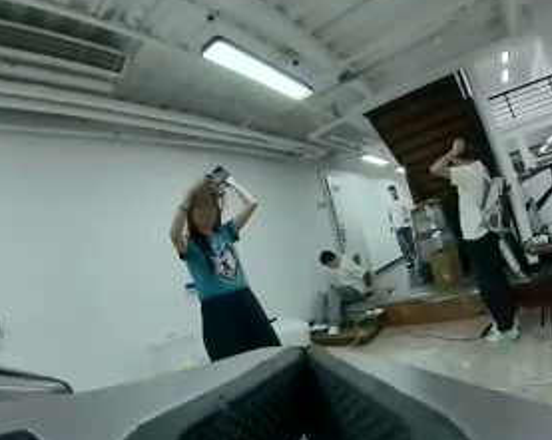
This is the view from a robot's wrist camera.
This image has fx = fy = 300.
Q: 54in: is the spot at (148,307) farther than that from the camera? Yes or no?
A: Yes.
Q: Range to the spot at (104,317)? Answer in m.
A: Its depth is about 2.162m.
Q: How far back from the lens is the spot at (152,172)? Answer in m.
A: Roughly 2.807m.
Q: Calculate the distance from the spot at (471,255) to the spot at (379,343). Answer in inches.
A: Roughly 53.0in.
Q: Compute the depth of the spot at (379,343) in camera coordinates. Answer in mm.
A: Approximately 2921mm.
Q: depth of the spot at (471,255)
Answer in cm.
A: It's 218.1cm away.
